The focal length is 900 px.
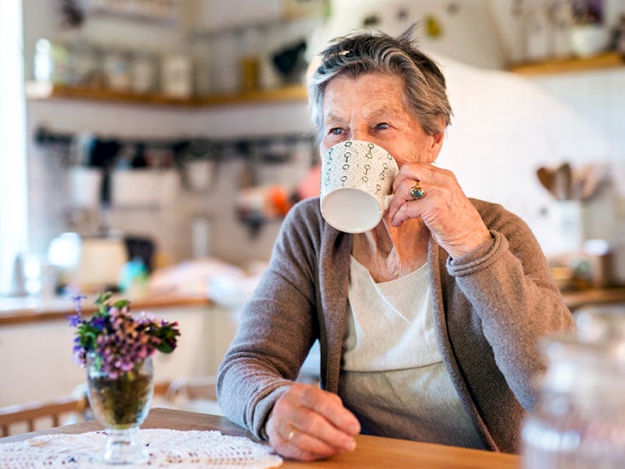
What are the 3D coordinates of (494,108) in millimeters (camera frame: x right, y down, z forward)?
(765, -531, 3781)

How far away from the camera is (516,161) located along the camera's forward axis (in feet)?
12.3

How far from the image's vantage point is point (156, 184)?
13.9 ft

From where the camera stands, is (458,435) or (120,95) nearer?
(458,435)

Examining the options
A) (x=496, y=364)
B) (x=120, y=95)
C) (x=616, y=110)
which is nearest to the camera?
(x=496, y=364)

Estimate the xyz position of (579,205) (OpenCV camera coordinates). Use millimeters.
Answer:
(1052, -115, 3553)

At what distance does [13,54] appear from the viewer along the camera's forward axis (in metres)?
3.96

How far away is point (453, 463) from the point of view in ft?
3.50

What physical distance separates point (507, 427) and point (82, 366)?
679 millimetres

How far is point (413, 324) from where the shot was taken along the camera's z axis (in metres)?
1.49

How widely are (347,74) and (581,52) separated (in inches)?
88.9

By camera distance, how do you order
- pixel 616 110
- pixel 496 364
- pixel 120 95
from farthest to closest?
1. pixel 120 95
2. pixel 616 110
3. pixel 496 364

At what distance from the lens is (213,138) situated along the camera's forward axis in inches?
181

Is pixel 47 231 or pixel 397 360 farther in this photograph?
pixel 47 231

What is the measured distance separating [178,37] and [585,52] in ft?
6.86

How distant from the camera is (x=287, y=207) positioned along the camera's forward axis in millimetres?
4156

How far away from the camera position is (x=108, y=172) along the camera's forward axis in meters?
4.10

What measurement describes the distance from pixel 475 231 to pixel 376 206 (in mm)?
142

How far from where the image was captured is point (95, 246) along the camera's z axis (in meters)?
3.67

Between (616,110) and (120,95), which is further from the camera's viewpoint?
(120,95)

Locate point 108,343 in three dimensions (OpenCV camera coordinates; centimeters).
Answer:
(-23, 13, 103)

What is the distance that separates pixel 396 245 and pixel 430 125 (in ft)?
0.70

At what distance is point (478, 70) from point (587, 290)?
37.8 inches
